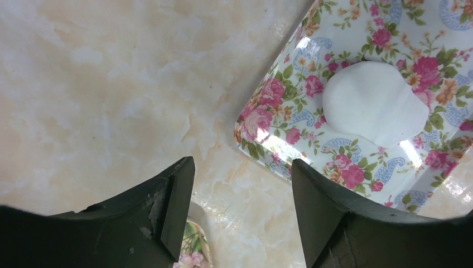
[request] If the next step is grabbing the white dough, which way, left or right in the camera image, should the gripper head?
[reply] right
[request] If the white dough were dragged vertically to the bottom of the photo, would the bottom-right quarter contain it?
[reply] yes
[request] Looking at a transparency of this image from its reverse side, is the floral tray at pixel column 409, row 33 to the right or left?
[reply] left
